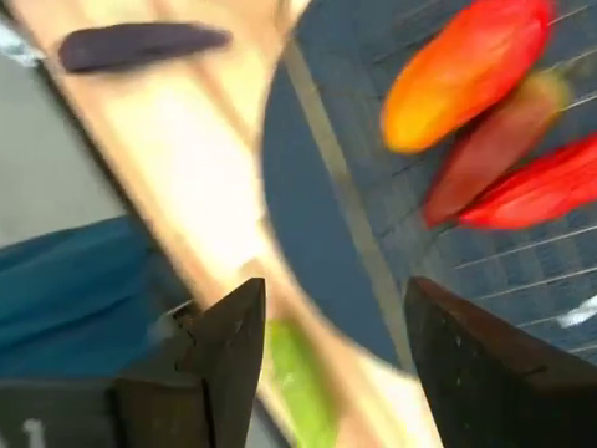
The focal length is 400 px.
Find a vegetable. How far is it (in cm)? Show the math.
Position in the image: (473, 62)
Opposite edges: (435, 38), (496, 101)
Apparent size = √((496 - 435)² + (101 - 38)²) = 88 px
Real size ≈ 5.6 cm
Distance from the camera = focal length × real size / apparent size = 400 × 5.6 / 88 = 25.5 cm
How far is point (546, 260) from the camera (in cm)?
29.5
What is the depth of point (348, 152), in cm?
32.9
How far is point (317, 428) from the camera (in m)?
0.346
